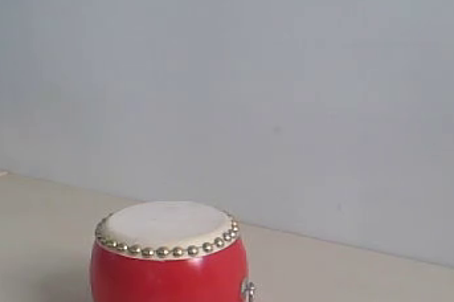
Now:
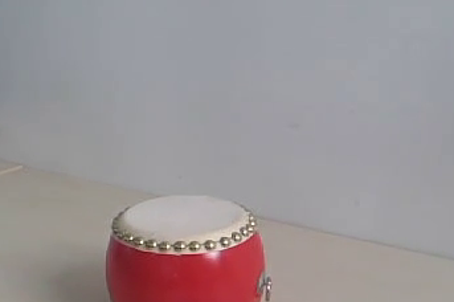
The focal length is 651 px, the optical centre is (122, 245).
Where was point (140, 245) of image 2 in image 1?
[124, 251]
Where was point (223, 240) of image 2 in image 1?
[205, 245]
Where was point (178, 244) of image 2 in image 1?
[161, 250]
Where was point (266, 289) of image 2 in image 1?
[249, 294]
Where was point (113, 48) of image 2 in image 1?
[97, 54]
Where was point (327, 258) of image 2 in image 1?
[310, 263]
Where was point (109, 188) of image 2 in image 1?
[93, 194]
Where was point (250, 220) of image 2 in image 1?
[233, 225]
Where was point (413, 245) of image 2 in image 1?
[394, 250]
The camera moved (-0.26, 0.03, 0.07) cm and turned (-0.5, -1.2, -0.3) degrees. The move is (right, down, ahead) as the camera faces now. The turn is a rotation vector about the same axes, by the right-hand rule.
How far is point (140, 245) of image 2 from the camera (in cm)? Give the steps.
Match in image 1: (124, 251)
Lens distortion: small
Corrected for the turn = (124, 251) rotated by (0.5, 1.2, 0.3) degrees = (138, 245)
Parallax in x = 138 - 140 = -2 px, too small to triangulate
Estimated depth: about 52.7 cm
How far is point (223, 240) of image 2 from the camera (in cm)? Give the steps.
Match in image 1: (205, 245)
Lens distortion: small
Corrected for the turn = (205, 245) rotated by (0.5, 1.2, 0.3) degrees = (219, 240)
Parallax in x = 219 - 223 = -4 px, too small to triangulate
Estimated depth: about 51.6 cm
